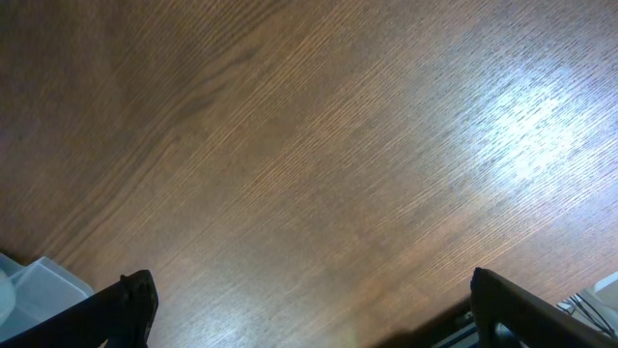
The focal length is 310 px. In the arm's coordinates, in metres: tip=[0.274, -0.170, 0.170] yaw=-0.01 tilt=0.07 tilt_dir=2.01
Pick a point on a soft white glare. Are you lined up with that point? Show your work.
Soft white glare: pixel (541, 135)
Spot straight below the gripper: (314, 137)
Gap right in the image ≈ 0.185 m
Gap up in the image ≈ 0.005 m
Image right, in the arm's axes = (cos(yaw), sin(yaw)) = (cos(-0.01), sin(-0.01)) = (1.000, -0.010)
Image up, in the arm's axes = (-sin(yaw), cos(yaw)) = (0.010, 1.000)
Move = gap right × image right + gap up × image up = 0.185 × (1.000, -0.010) + 0.005 × (0.010, 1.000) = (0.185, 0.003) m
New position = tip + move = (0.274, -0.170) + (0.185, 0.003) = (0.459, -0.167) m
Length of the move = √(0.185² + 0.003²) = 0.185 m
Lined up (within 0.02 m)? 0.185 ≥ 0.02, so no
